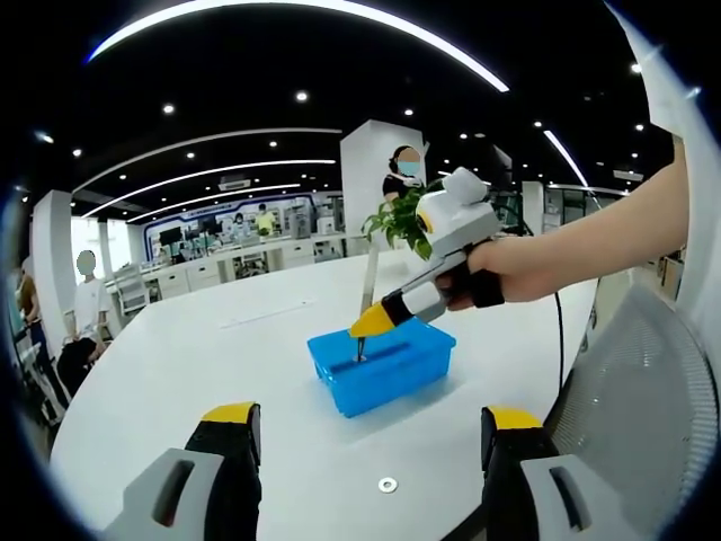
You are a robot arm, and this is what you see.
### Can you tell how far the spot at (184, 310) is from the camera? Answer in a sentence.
Its depth is about 0.61 metres.

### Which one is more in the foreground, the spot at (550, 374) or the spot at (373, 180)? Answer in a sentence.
It looks like the spot at (550, 374) is nearer.

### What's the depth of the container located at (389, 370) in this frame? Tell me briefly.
0.24 metres, roughly.

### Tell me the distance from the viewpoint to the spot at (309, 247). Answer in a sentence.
The depth is 2.77 metres.

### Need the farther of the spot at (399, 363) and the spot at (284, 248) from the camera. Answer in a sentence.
The spot at (284, 248) is the farther one.

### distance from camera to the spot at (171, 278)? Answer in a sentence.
It's 1.85 metres away.

